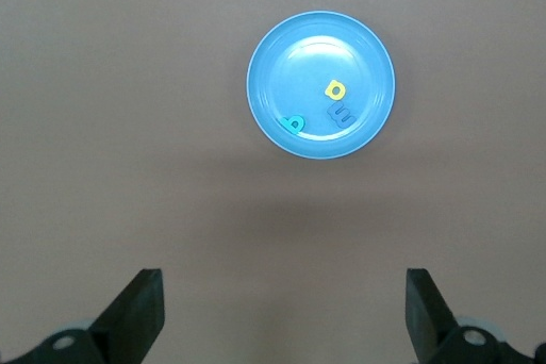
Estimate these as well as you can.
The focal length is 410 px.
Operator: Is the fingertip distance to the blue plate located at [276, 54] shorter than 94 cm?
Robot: Yes.
